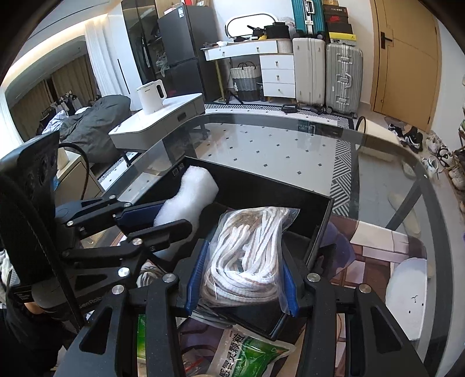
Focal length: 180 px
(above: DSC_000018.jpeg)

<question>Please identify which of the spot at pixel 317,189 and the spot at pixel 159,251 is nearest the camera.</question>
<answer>the spot at pixel 159,251</answer>
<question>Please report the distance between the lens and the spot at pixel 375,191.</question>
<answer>231 mm</answer>
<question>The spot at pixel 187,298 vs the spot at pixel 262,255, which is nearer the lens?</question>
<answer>the spot at pixel 187,298</answer>
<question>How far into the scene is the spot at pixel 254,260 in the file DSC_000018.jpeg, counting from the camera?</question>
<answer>95 mm</answer>
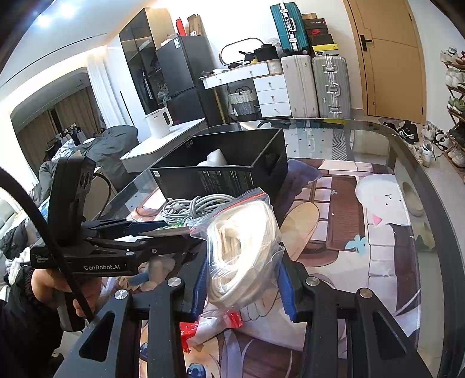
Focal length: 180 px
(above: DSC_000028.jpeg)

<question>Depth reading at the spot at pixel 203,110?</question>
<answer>2206 mm</answer>
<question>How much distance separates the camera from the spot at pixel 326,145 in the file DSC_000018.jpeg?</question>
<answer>339 mm</answer>
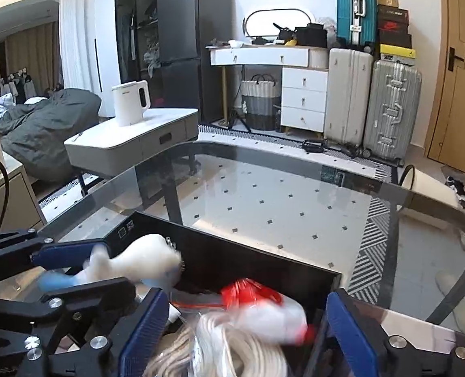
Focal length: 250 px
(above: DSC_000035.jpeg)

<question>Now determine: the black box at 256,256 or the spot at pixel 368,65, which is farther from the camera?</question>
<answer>the spot at pixel 368,65</answer>
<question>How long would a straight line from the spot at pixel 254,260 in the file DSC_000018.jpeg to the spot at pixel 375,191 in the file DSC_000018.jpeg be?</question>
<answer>257 mm</answer>
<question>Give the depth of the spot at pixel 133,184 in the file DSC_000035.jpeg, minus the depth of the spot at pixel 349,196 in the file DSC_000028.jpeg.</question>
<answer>226 mm</answer>
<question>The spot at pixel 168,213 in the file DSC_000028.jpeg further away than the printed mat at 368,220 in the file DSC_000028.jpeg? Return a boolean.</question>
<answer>true</answer>
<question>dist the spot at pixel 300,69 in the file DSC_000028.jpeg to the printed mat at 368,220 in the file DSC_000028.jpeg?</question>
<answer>1815 mm</answer>
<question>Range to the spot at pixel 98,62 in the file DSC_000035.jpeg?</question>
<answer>2668 mm</answer>
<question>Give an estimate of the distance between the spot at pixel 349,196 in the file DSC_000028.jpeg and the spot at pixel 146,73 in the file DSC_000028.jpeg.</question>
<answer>3179 mm</answer>
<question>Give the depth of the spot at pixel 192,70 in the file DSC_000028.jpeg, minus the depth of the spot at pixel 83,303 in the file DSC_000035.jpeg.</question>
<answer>1824 mm</answer>
